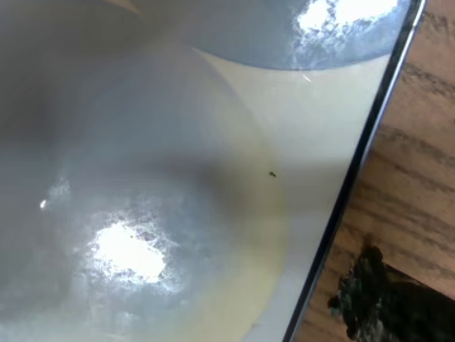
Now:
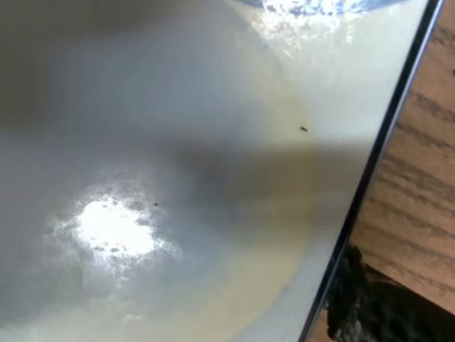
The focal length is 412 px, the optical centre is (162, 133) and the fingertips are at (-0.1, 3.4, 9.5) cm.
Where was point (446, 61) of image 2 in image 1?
[448, 111]
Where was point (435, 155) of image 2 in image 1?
[440, 199]
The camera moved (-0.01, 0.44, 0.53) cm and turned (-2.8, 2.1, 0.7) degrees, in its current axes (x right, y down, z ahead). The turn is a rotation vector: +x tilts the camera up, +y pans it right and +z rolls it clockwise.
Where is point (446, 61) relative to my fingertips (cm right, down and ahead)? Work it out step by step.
In image 1: (448, 111)
Lens distortion: small
Corrected for the turn = (448, 111) rotated by (2.8, -2.1, -0.7) degrees = (427, 88)
Shift in y = 88 - 61 = 27 px
Pixels from centre = 88 - 133 = -45 px
Depth = (focal length · move down - pixels from centre · move ahead) / shift = (412 · 0.44 - (-45) · 0.53) / 27 = (181.28 - (-23.85)) / 27 = 205.13 / 27 = 7.6 cm
Right of the camera = (x - centre x) · depth / focal length = (446 - 162) · 7.6 / 412 = 5.2 cm
Down from the camera = (y - centre y) · depth / focal length = (61 - 133) · 7.6 / 412 = -1.3 cm
From the fingertips = (right, down, depth) - fingertips = (5.2, -1.3, 7.6) - (-0.1, 3.4, 9.5) = (5.3, -4.7, -1.9) cm
Between the fingers? no
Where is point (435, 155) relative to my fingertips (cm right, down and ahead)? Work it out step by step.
In image 1: (440, 199)
Lens distortion: small
Corrected for the turn = (440, 199) rotated by (2.8, -2.1, -0.7) degrees = (418, 174)
Shift in y = 174 - 155 = 19 px
Pixels from centre = 174 - 133 = 41 px
Depth = (focal length · move down - pixels from centre · move ahead) / shift = (412 · 0.44 - 41 · 0.53) / 19 = (181.28 - 21.73) / 19 = 159.55 / 19 = 8.4 cm
Right of the camera = (x - centre x) · depth / focal length = (435 - 162) · 8.4 / 412 = 5.6 cm
Down from the camera = (y - centre y) · depth / focal length = (155 - 133) · 8.4 / 412 = 0.4 cm
From the fingertips = (right, down, depth) - fingertips = (5.6, 0.4, 8.4) - (-0.1, 3.4, 9.5) = (5.7, -3.0, -1.1) cm
Between the fingers? no
